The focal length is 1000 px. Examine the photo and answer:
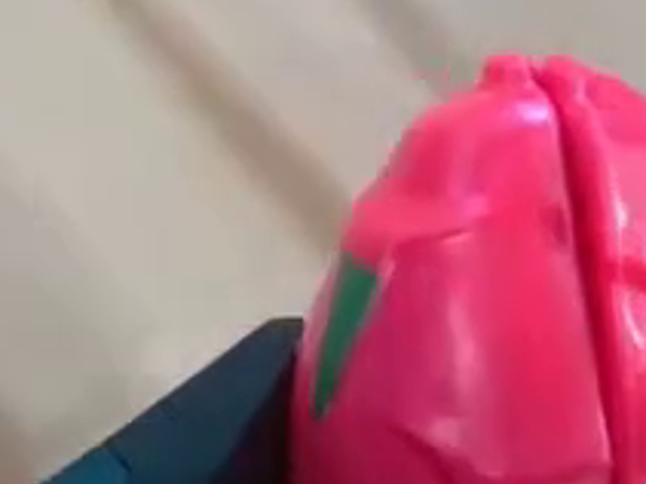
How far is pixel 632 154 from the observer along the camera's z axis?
80 mm

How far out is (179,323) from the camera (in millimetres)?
263

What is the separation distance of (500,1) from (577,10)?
17 mm

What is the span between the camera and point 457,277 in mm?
79

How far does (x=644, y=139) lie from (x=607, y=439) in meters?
0.03

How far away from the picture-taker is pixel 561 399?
75 mm

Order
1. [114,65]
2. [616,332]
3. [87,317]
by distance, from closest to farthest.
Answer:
[616,332] < [114,65] < [87,317]

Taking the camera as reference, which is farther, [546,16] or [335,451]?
[546,16]

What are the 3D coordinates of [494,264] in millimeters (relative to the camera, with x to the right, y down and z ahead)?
(14, 2, 79)

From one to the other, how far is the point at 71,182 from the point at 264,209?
4.9cm

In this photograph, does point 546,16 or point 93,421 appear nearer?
point 546,16

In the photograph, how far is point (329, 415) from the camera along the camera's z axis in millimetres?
84

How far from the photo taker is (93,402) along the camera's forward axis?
277mm

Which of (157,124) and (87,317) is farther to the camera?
(87,317)

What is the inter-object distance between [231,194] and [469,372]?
0.17 m

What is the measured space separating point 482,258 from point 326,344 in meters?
0.02

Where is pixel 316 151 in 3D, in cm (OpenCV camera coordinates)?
(-0.1, -2.2, 23.8)

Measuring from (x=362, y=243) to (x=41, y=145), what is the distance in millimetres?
182

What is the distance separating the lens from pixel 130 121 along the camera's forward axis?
24.5 centimetres

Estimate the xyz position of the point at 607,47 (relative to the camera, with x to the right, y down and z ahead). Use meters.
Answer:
(0.063, -0.043, 0.213)

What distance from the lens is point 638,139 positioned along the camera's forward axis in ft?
0.27

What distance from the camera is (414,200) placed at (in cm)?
8.4

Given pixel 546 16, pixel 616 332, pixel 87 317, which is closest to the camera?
pixel 616 332
